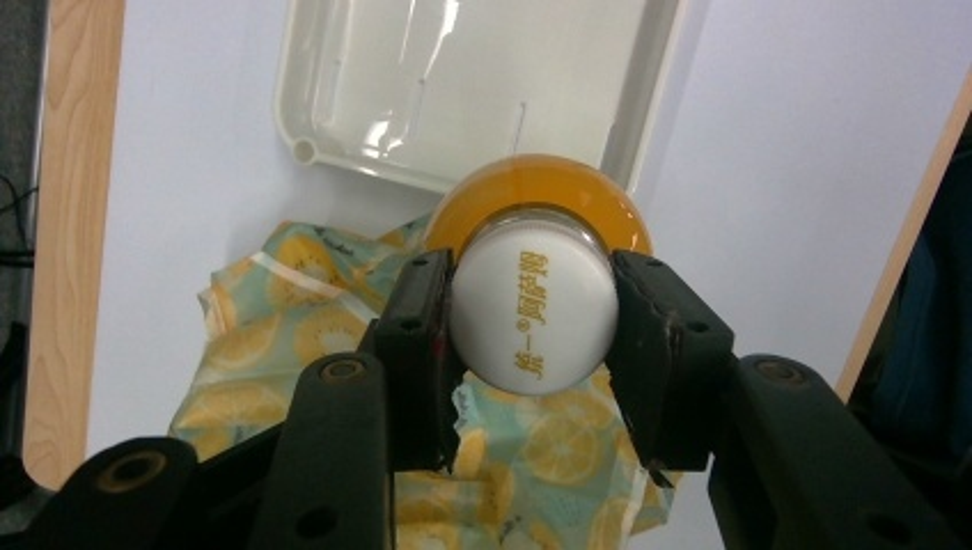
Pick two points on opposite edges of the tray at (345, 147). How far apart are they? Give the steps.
Physical size ≈ 19.6 cm
Opposite edges: (278, 96), (620, 96)
Size in pixels = 620 − 278 = 342 px
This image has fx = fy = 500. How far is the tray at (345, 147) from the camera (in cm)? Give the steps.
Depth = focal length × physical size / size in pixels = 500 × 19.6 / 342 = 28.7 cm
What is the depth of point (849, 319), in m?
0.297
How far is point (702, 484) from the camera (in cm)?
32.4
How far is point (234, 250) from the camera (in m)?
0.340
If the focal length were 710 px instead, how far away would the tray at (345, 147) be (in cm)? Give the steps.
Depth = focal length × physical size / size in pixels = 710 × 19.6 / 342 = 40.7 cm
